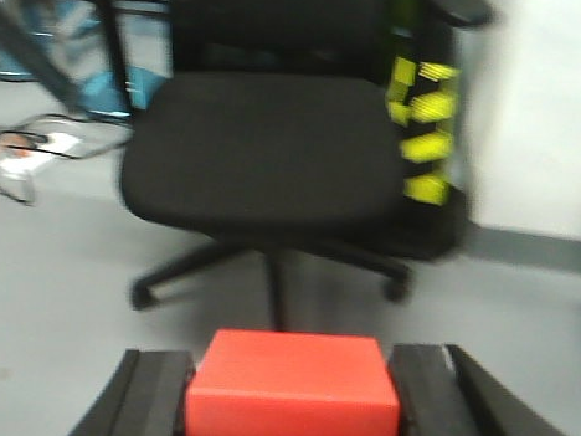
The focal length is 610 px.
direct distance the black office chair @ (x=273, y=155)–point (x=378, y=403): 0.962m.
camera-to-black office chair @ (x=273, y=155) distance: 1.045m.
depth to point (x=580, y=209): 1.362m.
